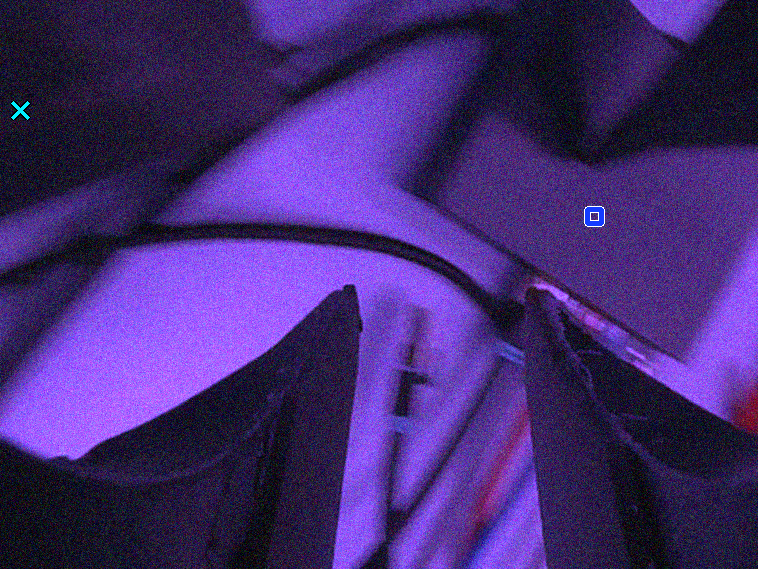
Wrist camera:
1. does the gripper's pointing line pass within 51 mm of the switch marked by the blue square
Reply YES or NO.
NO
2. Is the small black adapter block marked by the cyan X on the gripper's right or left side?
The small black adapter block marked by the cyan X? left.
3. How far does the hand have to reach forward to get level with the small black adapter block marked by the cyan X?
Looks like 47 mm.
